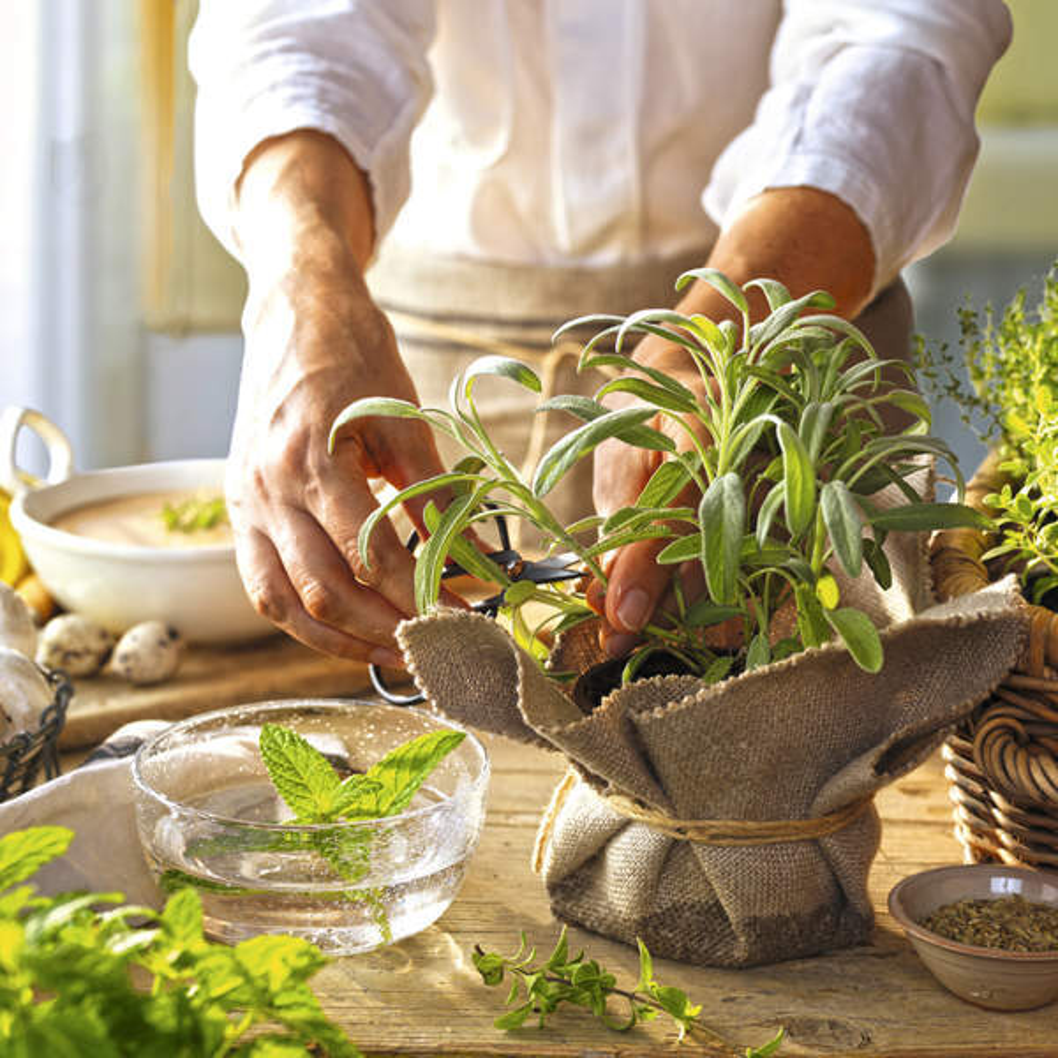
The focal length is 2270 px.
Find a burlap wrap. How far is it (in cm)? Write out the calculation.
Position in the image: (727, 769)
Edge pixels: (552, 801), (1007, 669)
Size in pixels = √((1007 - 552)² + (801 - 669)²) = 474 px
Physical size ≈ 17.2 cm
Depth = focal length · physical size / size in pixels = 2270 · 17.2 / 474 = 82.4 cm
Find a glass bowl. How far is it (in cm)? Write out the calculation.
Position in the image: (305, 863)
Edge pixels: (136, 806), (475, 845)
Size in pixels = √((475 - 136)² + (845 - 806)²) = 341 px
Physical size ≈ 12.7 cm
Depth = focal length · physical size / size in pixels = 2270 · 12.7 / 341 = 84.5 cm
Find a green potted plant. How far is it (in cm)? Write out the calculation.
Position in the image: (776, 561)
Edge pixels: (707, 270), (723, 963)
Size in pixels = √((723 - 707)² + (963 - 270)²) = 693 px
Physical size ≈ 25.4 cm
Depth = focal length · physical size / size in pixels = 2270 · 25.4 / 693 = 83.2 cm
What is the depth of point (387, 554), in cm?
94.4
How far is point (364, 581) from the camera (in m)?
0.964
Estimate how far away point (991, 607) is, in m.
0.808
